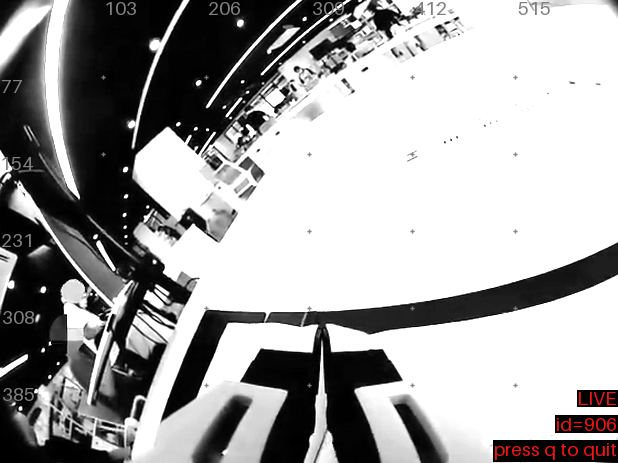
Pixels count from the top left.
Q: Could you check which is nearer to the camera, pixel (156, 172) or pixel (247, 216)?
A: pixel (247, 216)
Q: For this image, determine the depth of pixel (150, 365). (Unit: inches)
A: about 43.0 inches
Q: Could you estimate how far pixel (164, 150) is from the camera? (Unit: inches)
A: about 147.6 inches
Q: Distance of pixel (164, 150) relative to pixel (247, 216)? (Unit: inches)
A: about 177.0 inches
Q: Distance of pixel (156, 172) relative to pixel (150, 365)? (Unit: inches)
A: about 144.1 inches
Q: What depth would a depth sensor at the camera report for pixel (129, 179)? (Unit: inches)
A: about 153.8 inches
